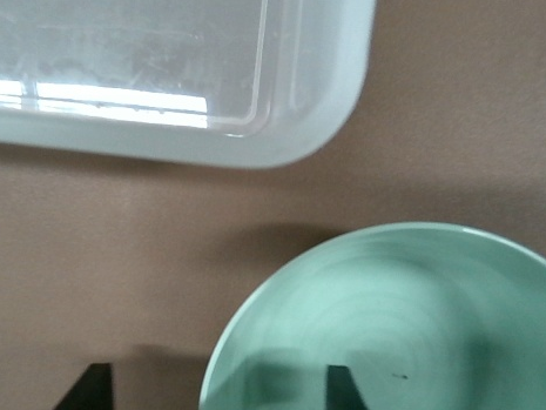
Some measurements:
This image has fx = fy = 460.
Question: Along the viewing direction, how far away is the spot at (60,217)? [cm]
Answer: Approx. 16.4 centimetres.

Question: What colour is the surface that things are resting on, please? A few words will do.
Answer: A plain brown surface

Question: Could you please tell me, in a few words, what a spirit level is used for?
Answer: Checking whether a surface is level

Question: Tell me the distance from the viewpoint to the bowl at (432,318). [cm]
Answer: Approx. 17.0 centimetres.

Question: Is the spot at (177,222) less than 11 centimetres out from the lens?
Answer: No.

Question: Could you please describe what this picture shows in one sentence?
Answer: A pale green bowl and a translucent plastic container or lid sit on a brown surface, with two dark gripper tips visible at the bottom edge.

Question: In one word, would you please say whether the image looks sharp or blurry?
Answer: Blurry

